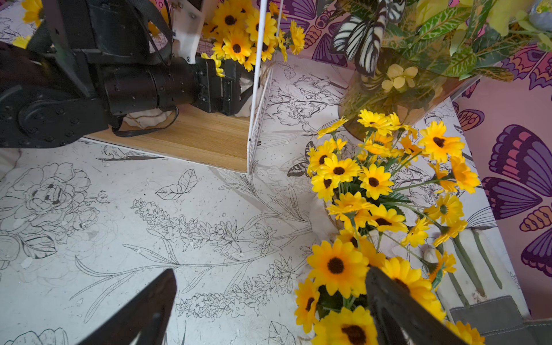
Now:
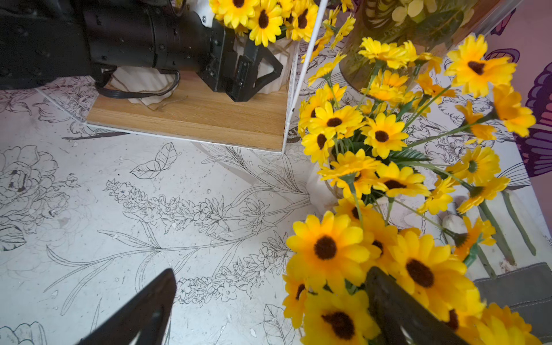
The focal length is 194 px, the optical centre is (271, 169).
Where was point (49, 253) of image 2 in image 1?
[77, 263]
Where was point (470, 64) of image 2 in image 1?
[434, 139]
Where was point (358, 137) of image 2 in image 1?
[355, 180]
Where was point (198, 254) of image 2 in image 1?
[212, 271]
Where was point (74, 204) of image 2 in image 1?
[102, 218]
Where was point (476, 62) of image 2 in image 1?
[439, 138]
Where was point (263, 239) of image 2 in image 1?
[270, 261]
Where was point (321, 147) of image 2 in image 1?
[326, 187]
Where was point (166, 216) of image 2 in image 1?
[185, 234]
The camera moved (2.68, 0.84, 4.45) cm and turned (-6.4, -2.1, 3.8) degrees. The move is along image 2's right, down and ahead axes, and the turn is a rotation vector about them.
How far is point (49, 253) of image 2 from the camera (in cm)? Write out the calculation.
Same point in image 1: (77, 263)
Lens distortion: small, but non-square pixels can throw off triangulation
Depth by eye ≈ 22.8 cm
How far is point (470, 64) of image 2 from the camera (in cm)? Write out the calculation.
Same point in image 1: (434, 139)
Lens distortion: small, but non-square pixels can throw off triangulation
Depth by eye ≈ 12.7 cm
